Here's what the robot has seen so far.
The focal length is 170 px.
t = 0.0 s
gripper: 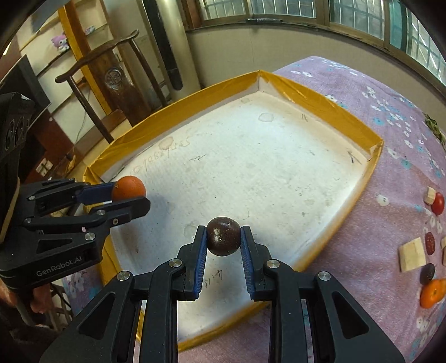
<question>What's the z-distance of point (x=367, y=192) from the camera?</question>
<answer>roughly 14.2 centimetres</answer>
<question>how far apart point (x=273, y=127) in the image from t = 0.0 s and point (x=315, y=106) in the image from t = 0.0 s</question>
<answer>roughly 7.6 centimetres</answer>
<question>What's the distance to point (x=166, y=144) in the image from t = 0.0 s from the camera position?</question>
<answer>roughly 21.9 centimetres</answer>
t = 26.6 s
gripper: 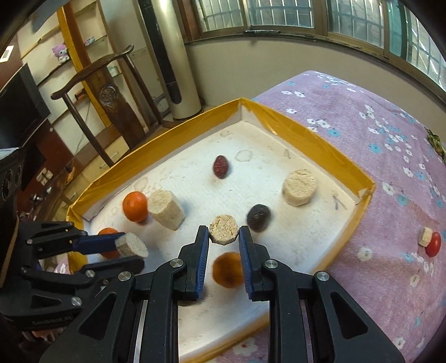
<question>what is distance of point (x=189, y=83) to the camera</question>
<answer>roughly 151.9 centimetres</answer>
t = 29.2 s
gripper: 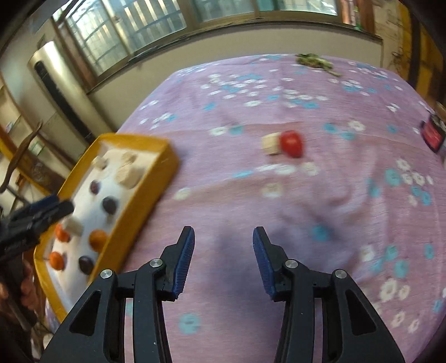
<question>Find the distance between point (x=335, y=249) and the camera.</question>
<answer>roughly 12.1 centimetres</answer>
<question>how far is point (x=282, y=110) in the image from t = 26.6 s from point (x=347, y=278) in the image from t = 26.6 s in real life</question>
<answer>roughly 29.3 centimetres</answer>
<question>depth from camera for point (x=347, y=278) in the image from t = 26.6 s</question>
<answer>roughly 11.3 centimetres</answer>
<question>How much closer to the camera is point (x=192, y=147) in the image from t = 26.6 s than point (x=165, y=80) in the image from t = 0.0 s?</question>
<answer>127.1 centimetres</answer>
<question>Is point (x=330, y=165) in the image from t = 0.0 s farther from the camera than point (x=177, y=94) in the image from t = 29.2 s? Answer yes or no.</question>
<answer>no</answer>
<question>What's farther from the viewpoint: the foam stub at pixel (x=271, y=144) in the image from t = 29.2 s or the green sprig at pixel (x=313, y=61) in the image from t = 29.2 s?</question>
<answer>the green sprig</answer>
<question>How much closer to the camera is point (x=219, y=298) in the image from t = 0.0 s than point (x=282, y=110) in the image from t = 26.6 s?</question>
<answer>17.2 centimetres</answer>
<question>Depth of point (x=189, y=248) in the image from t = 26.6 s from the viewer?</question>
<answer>roughly 9.2 centimetres</answer>
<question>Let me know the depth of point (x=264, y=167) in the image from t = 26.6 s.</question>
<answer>roughly 20.6 centimetres</answer>
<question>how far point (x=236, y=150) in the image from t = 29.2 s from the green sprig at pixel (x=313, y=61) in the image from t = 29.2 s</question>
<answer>roughly 38.0 centimetres</answer>
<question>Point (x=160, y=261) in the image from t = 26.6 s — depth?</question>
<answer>roughly 15.5 centimetres</answer>
